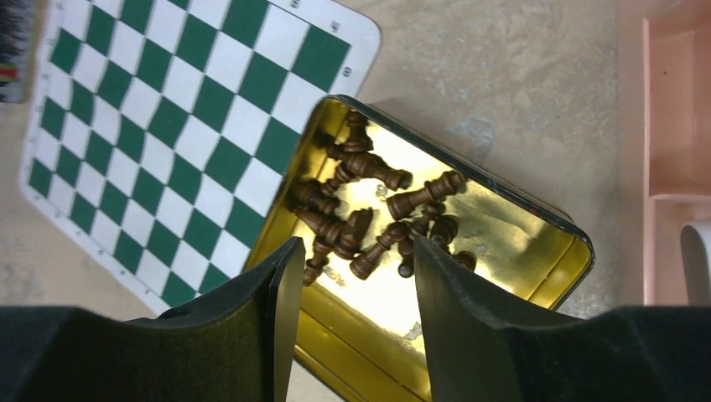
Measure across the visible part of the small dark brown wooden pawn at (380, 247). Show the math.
Actual size: about 5.1 cm
Endpoints: (354, 274), (405, 223)
Size in pixels = sqrt((405 - 354)^2 + (274 - 223)^2) = 72 px
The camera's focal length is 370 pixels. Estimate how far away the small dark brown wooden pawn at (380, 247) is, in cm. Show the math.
Distance from the camera = focal length * actual size / size in pixels = 370 * 5.1 / 72 = 26.2 cm
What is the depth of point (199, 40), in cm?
29.9
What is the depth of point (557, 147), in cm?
21.8
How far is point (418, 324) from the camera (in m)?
0.264
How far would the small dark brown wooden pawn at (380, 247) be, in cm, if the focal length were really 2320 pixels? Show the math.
Distance from the camera = focal length * actual size / size in pixels = 2320 * 5.1 / 72 = 164.3 cm
